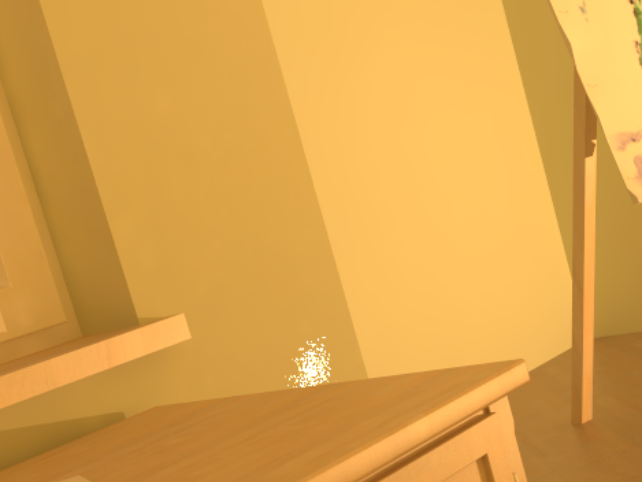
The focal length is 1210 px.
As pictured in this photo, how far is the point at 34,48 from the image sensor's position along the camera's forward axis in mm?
1892

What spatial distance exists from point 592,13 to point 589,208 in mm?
835

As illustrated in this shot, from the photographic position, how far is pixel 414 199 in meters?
4.66

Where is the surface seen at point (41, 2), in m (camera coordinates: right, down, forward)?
(-0.40, -0.35, 1.86)

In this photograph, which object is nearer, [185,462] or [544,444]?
[185,462]

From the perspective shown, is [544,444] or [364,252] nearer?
[544,444]

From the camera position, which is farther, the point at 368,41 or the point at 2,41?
the point at 368,41

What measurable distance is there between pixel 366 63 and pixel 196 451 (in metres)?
3.36

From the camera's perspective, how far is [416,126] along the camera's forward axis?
4.75 meters

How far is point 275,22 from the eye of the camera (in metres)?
4.28

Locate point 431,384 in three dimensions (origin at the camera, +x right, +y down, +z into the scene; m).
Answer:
(0.13, 0.16, 1.38)

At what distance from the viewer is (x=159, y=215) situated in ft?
6.39

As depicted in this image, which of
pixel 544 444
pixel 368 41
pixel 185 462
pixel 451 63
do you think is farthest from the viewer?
pixel 451 63

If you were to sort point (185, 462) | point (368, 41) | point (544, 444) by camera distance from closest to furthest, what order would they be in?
1. point (185, 462)
2. point (544, 444)
3. point (368, 41)

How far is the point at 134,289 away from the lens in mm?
1886

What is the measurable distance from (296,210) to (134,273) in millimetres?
380

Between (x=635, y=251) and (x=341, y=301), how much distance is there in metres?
3.22

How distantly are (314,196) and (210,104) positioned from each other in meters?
0.26

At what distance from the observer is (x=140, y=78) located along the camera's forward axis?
1.97m

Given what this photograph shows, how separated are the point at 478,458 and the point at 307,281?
890mm

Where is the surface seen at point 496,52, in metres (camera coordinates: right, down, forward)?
(0.75, -0.80, 5.24)

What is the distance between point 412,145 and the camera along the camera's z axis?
4.71 metres

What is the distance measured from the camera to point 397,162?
15.2 ft
